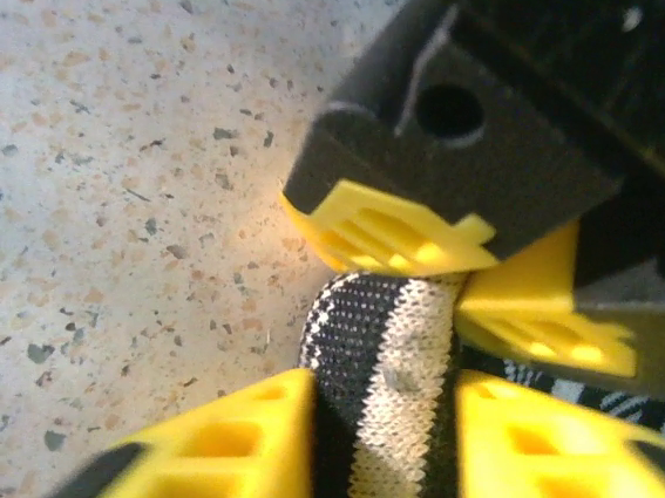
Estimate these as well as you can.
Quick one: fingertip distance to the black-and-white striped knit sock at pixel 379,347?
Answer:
It measures 1.9 cm.
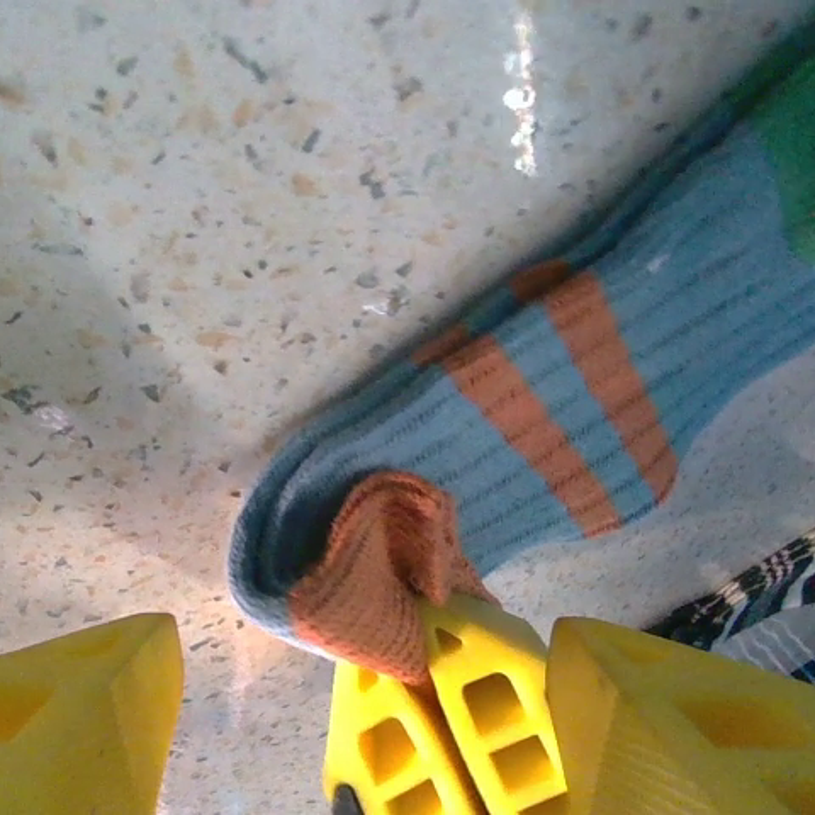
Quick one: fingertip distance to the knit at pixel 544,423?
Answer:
It measures 6.2 cm.
